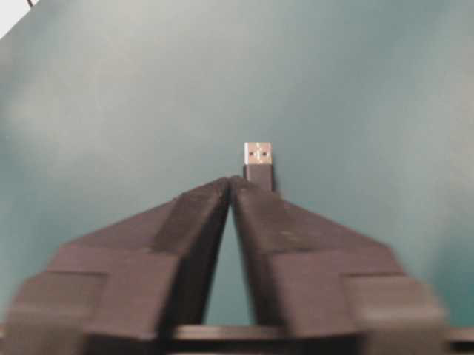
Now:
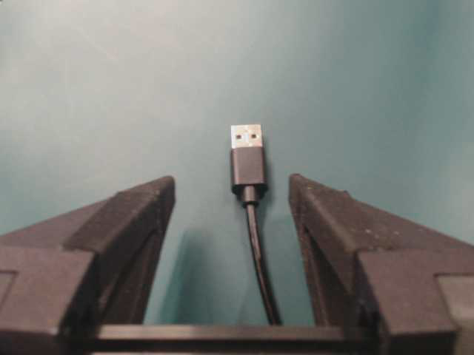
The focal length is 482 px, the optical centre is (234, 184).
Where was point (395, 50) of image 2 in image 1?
[393, 79]
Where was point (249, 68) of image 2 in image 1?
[261, 87]
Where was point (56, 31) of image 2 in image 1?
[85, 39]
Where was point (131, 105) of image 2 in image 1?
[155, 116]
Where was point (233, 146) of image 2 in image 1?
[246, 162]
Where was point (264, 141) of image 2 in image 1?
[273, 159]
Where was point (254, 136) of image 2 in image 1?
[264, 154]
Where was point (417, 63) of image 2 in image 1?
[411, 93]
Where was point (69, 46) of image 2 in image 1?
[98, 54]
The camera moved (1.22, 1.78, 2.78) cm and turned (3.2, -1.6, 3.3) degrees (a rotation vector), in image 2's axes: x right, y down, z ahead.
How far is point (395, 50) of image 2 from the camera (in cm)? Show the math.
Match in image 1: (393, 79)
Lens distortion: small
Corrected for the turn = (393, 79) rotated by (-3.2, 1.6, -3.3) degrees = (401, 97)
Disparity in y = 97 − 50 = 47 px
Pixels from centre = 97 − 184 = -87 px
Depth = (focal length × move down − pixels from centre × move ahead) / disparity = (482 × 1.78 − (-87) × 2.78) / 47 = (857.96 − (-241.86)) / 47 = 1099.82 / 47 = 23.4 cm
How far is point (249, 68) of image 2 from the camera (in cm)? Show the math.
Match in image 1: (261, 87)
Lens distortion: small
Corrected for the turn = (261, 87) rotated by (-3.2, 1.6, -3.3) degrees = (269, 113)
Disparity in y = 113 − 68 = 45 px
Pixels from centre = 113 − 184 = -71 px
Depth = (focal length × move down − pixels from centre × move ahead) / disparity = (482 × 1.78 − (-71) × 2.78) / 45 = (857.96 − (-197.38)) / 45 = 1055.34 / 45 = 23.5 cm
